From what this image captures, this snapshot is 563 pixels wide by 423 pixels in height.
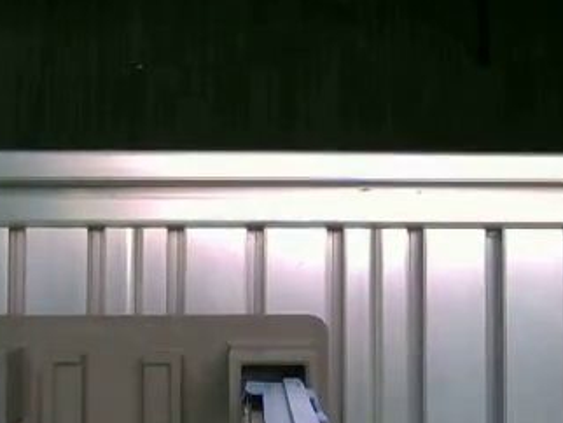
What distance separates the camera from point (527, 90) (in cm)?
118.6

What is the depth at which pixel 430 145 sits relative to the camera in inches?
46.29

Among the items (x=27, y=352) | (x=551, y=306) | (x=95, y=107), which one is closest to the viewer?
(x=27, y=352)

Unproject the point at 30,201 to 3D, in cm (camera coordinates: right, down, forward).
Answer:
(-12.5, -0.5, 33.9)

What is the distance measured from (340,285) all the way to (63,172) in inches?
5.83

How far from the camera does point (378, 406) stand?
339 mm

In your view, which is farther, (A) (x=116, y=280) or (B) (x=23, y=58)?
(B) (x=23, y=58)

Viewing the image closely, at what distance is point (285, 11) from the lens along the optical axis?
1183 mm

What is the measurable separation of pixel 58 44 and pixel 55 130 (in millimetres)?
145

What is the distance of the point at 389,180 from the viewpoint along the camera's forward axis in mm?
348

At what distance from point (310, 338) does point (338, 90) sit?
88.5 centimetres

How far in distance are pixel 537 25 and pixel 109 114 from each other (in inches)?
28.99

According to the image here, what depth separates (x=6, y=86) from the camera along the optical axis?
1.162 m

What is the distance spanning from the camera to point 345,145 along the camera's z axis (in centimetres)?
117.3

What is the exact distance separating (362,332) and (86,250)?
0.143 meters

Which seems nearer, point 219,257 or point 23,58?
point 219,257

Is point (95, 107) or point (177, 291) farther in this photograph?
point (95, 107)

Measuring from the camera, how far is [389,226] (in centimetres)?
34.7

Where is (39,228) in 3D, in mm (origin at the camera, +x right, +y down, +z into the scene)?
(-120, 8, 338)

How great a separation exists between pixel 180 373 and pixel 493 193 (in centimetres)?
17.8

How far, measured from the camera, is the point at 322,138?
1.170 meters

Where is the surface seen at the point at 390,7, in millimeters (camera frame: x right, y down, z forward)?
(182, -340, 1188)

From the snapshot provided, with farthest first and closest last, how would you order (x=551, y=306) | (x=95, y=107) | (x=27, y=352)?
1. (x=95, y=107)
2. (x=551, y=306)
3. (x=27, y=352)
